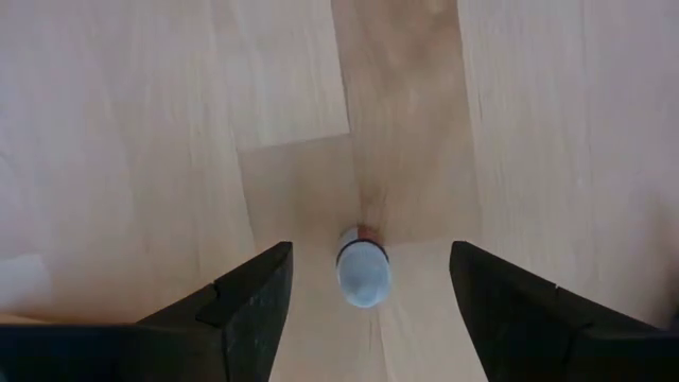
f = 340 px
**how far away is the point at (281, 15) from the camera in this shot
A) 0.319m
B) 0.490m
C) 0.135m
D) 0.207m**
C)

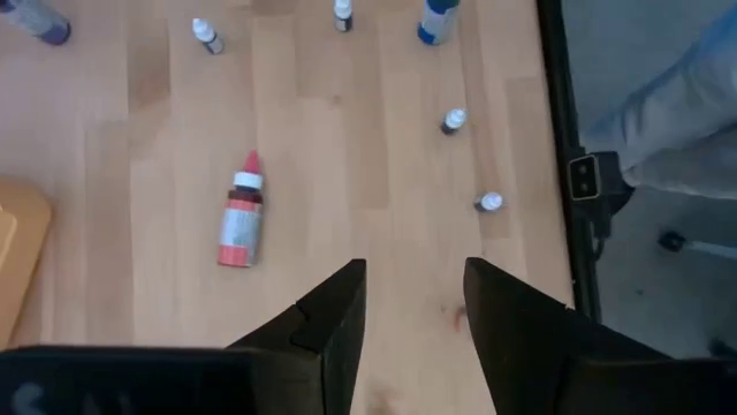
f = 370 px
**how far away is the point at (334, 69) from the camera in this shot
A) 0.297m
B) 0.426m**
B)

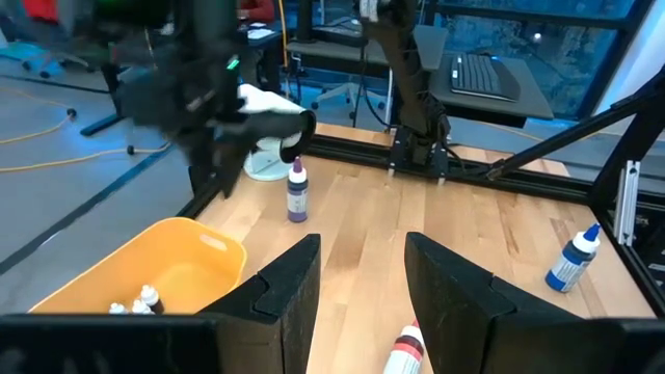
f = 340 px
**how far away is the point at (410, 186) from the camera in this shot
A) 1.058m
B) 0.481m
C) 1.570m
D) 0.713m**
D)

